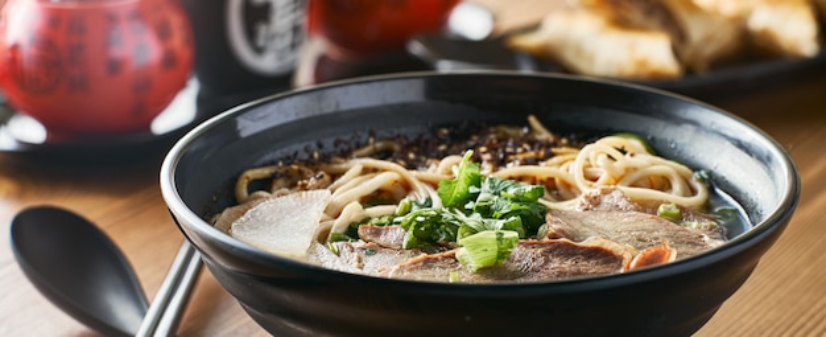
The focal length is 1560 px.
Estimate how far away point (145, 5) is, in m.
0.702
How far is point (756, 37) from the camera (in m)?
0.831
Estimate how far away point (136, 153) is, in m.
0.710
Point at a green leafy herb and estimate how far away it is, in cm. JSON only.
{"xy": [473, 217], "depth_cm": 50.9}
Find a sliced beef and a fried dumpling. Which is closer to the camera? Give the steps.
Sliced beef: pixel (520, 263), depth ≈ 46.8 cm
Fried dumpling: pixel (601, 46), depth ≈ 80.8 cm
Depths: 46.8 < 80.8
Closer: sliced beef
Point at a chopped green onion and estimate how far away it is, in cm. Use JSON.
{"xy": [486, 249], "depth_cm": 46.2}
